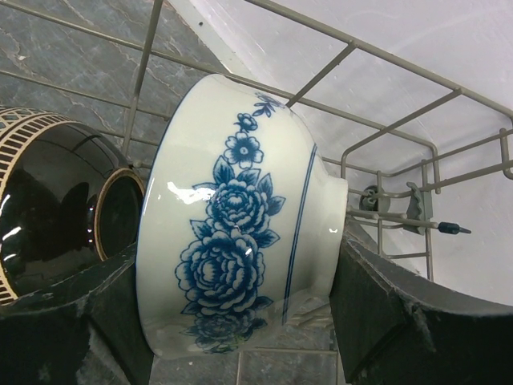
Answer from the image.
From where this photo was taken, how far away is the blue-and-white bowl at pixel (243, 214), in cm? Roughly 10.0 cm.
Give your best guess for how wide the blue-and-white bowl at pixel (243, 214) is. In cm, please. Looks like 6.4 cm.
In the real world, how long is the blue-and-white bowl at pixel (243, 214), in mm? around 90 mm
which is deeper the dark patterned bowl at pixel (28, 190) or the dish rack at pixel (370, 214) Probably the dish rack.
